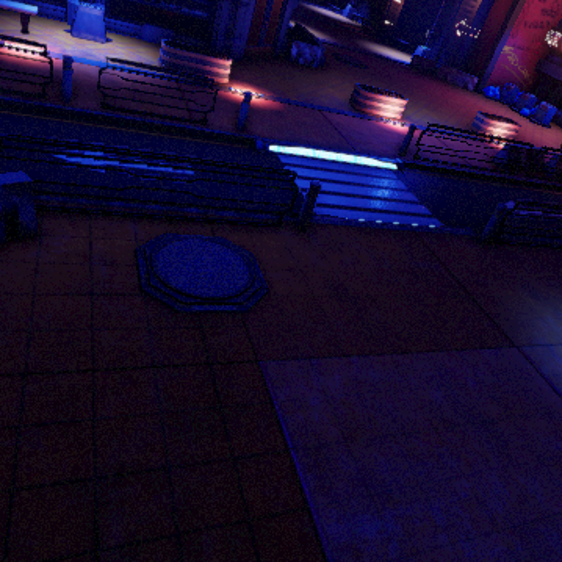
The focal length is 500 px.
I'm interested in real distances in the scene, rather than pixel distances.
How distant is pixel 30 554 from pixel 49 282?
3665 millimetres

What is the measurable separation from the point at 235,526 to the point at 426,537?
2.11 metres

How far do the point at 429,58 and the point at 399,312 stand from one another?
31.3 meters

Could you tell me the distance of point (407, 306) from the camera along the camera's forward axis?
29.7ft

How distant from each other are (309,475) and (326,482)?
8.3 inches

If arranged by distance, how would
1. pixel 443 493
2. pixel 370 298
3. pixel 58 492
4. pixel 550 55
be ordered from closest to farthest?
pixel 58 492
pixel 443 493
pixel 370 298
pixel 550 55

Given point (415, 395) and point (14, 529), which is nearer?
point (14, 529)

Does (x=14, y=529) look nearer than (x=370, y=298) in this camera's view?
Yes

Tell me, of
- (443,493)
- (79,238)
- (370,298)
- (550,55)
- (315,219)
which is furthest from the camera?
(550,55)

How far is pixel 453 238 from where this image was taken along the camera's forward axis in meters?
11.9

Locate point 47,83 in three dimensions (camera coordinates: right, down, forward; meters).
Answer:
(-5.35, -4.60, 11.78)

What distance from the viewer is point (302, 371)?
707cm

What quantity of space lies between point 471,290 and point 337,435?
17.4ft

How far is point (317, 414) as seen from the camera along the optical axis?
21.4 feet

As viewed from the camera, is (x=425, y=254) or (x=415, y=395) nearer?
(x=415, y=395)

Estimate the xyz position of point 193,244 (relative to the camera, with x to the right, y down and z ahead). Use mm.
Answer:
(-1453, -637, 8632)

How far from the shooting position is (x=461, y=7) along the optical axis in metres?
31.3

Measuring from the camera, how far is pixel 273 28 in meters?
21.4

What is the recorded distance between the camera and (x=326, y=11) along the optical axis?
142 feet

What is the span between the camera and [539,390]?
26.6 feet

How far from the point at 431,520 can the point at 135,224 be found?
642 centimetres

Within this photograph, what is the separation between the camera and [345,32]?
36057mm

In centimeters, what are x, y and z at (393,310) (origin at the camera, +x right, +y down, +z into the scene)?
(204, 51, 883)
